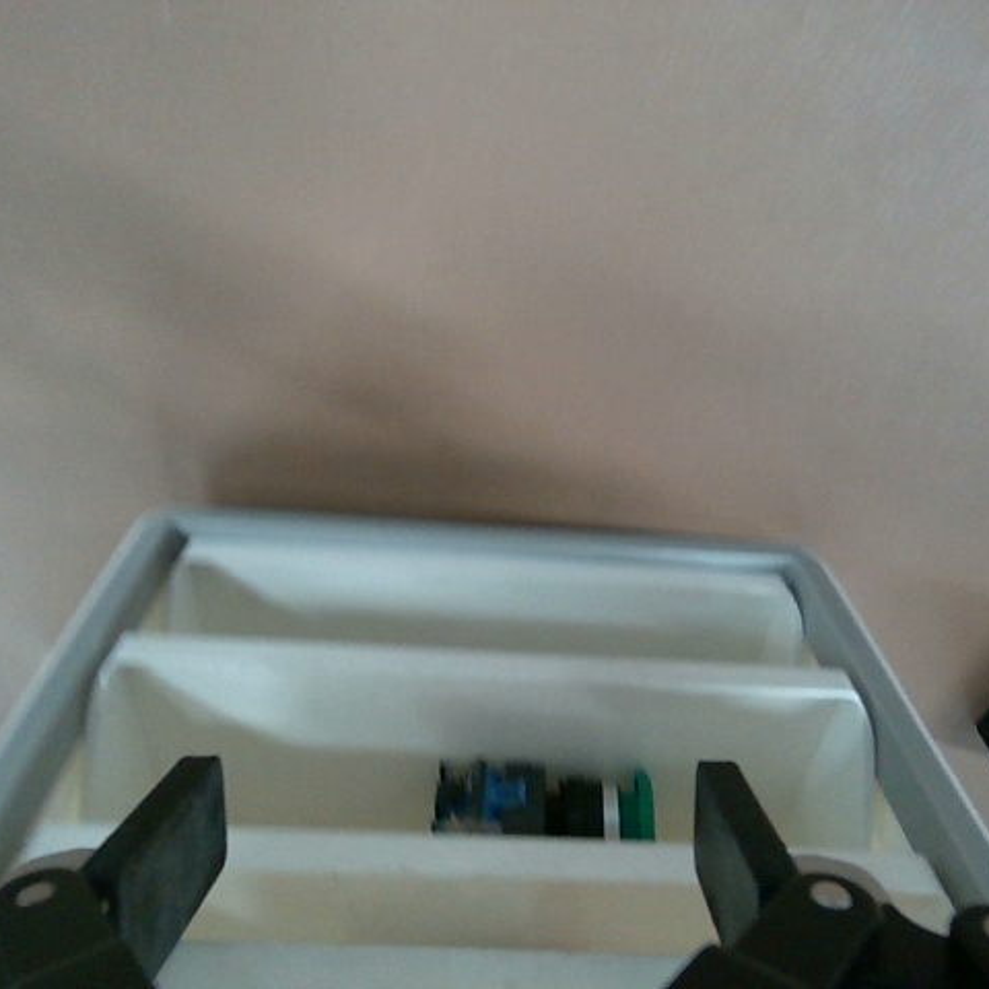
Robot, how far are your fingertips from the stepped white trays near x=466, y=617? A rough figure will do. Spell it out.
one hundred seventy-four millimetres
